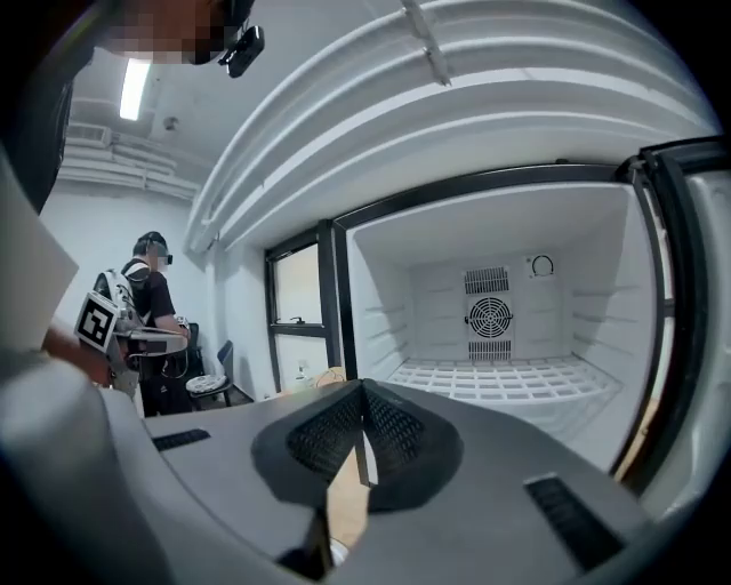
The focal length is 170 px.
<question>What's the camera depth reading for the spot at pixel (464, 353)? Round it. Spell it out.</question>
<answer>thirty-three centimetres</answer>
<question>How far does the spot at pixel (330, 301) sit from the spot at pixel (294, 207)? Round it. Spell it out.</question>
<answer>seventy-four centimetres</answer>
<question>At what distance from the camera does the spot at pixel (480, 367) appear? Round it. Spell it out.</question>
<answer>twenty-seven centimetres</answer>
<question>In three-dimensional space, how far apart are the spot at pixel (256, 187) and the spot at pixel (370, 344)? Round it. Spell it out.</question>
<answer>one hundred forty-one centimetres</answer>
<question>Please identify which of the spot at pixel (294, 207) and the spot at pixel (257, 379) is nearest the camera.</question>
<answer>the spot at pixel (294, 207)</answer>
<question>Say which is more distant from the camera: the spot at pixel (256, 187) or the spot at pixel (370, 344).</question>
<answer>the spot at pixel (256, 187)</answer>
